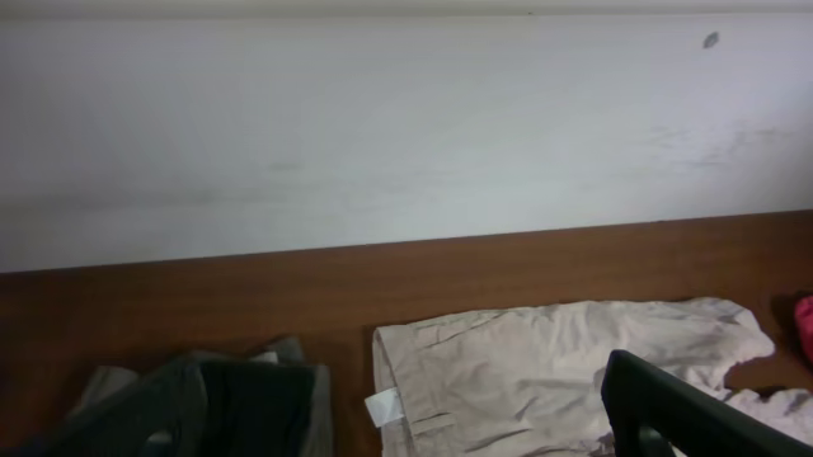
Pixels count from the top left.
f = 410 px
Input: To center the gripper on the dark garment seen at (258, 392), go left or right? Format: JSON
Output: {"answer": "left"}
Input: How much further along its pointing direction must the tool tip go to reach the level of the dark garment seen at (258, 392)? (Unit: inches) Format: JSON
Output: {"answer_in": 10}
